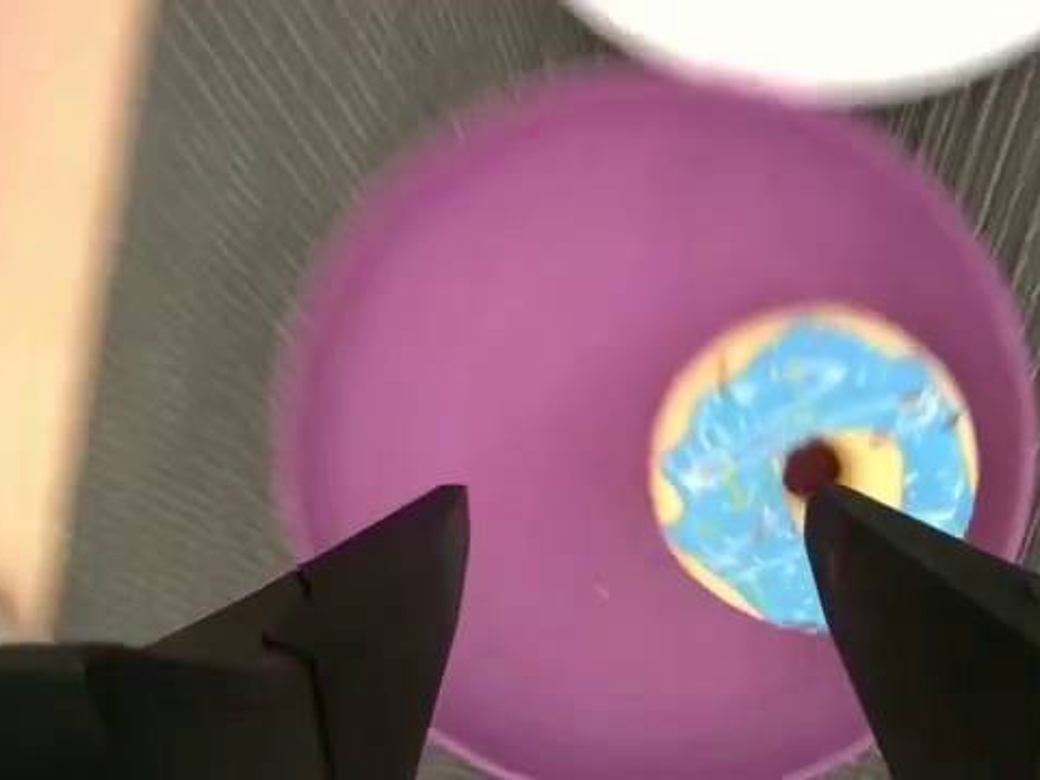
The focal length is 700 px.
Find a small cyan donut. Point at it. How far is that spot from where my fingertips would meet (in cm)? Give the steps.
Where the fingertips would meet: at (644, 520), depth ≈ 11.0 cm
Small cyan donut: at (813, 380), depth ≈ 17.0 cm
Ahead = object depth - fingertip depth = 17.0 - 11.0 = 6.0 cm
Right of the fingertips ≈ 4.7 cm
Down from the fingertips ≈ -2.3 cm
Distance = √(ahead² + right² + down²) = √(6.0² + 4.7² + (-2.3)²) = 8.0 cm
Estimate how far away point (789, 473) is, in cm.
17.5
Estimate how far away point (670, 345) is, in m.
0.199
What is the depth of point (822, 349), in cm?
17.1
